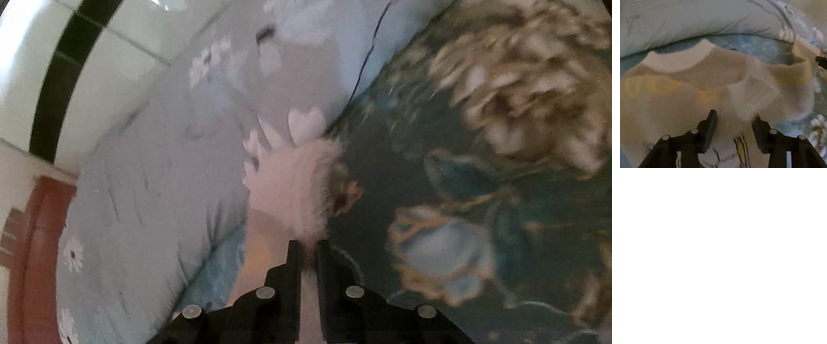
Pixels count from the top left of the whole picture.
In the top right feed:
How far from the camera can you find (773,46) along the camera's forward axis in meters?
0.257

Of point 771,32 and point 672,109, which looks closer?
point 672,109

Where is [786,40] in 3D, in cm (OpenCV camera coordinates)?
(20.9, -14.8, 26.7)

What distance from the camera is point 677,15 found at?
0.196 meters

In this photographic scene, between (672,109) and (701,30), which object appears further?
(701,30)

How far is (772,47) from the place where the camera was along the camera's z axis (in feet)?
0.840

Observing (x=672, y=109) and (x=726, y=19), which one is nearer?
(x=672, y=109)

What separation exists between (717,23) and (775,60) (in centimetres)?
18.6

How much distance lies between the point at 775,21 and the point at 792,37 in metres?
0.084

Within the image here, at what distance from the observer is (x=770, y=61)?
0.238m

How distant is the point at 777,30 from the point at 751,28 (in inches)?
3.78

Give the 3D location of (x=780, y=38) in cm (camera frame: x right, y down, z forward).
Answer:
(18.0, -15.0, 26.5)

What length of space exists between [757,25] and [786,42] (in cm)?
11.8

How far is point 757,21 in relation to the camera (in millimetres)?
256

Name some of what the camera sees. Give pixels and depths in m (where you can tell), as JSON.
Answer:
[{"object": "blue flowered bedsheet", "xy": [757, 48], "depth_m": 0.246}, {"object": "cream sweatshirt", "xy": [669, 101]}, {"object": "pale blue duvet", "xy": [692, 14], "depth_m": 0.208}]

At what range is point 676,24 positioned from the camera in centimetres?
19.9

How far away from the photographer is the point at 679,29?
20.5cm

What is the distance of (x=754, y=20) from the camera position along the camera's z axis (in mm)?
255
